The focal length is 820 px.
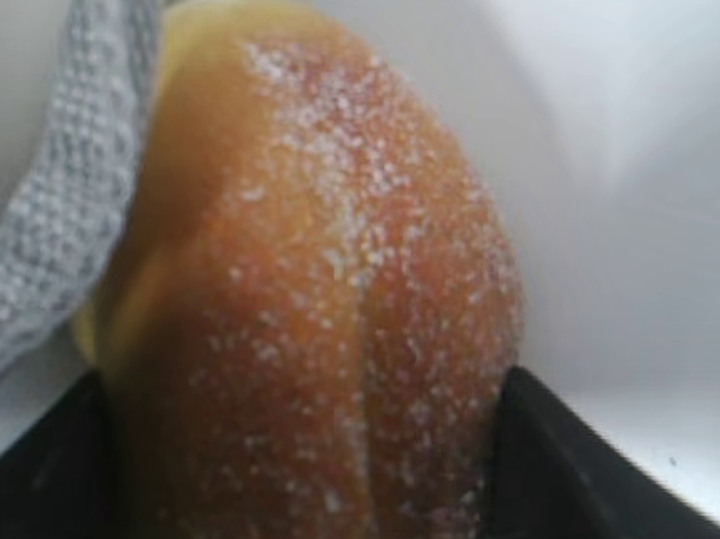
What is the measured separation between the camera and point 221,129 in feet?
0.30

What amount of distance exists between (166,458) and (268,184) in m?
0.03

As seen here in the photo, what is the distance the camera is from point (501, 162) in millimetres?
131

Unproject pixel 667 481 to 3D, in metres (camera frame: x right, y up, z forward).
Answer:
(0.046, -0.032, 0.127)

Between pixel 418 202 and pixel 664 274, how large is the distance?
4.4cm

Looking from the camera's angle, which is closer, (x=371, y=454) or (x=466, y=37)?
(x=371, y=454)

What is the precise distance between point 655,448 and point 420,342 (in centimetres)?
5.2

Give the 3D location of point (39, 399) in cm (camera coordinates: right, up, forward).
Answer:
(-4.5, -1.8, 11.3)

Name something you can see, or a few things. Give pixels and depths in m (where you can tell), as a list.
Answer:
- grey webbing handle (59, 202)
- bread (308, 352): 0.088 m

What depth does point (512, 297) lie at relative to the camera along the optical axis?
0.11m

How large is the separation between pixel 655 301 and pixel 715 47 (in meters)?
0.04

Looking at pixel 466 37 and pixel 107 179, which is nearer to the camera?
pixel 107 179

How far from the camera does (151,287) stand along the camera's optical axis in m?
0.09

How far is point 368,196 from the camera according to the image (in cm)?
9.5

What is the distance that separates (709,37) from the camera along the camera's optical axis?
0.368ft

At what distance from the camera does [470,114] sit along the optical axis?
0.433ft

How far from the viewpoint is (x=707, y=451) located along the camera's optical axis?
12.3cm
